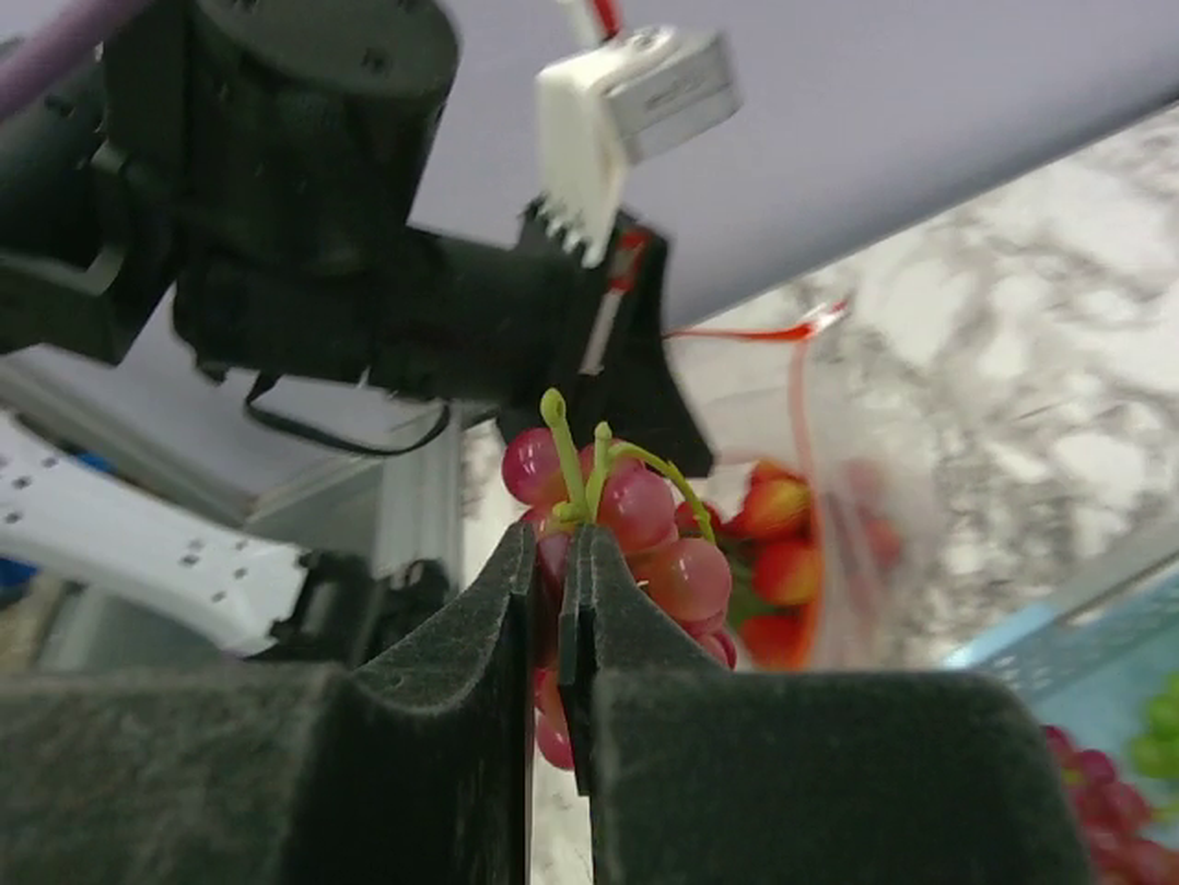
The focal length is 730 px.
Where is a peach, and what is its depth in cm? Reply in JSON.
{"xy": [787, 566], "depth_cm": 35.2}
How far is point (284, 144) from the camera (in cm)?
16.1
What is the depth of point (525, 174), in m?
0.569
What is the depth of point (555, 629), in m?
0.120
